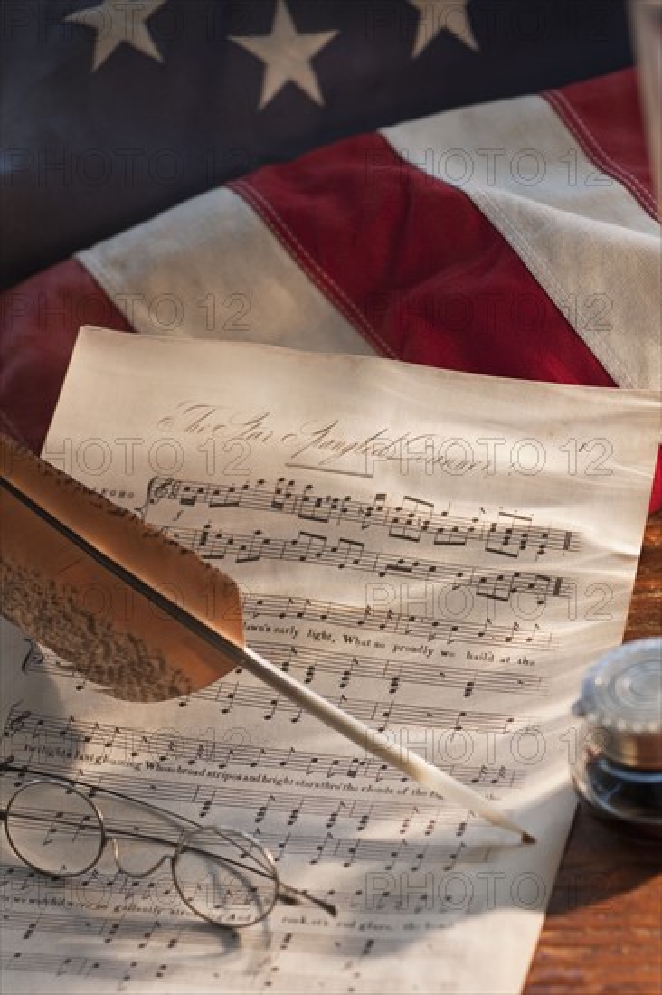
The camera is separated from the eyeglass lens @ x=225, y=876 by 85.8cm.
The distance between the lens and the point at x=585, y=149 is 115.0cm.
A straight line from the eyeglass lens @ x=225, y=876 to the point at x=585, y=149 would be 45.2cm long.
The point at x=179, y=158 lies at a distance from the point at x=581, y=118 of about 21.1cm.
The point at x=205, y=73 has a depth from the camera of 122.5cm.
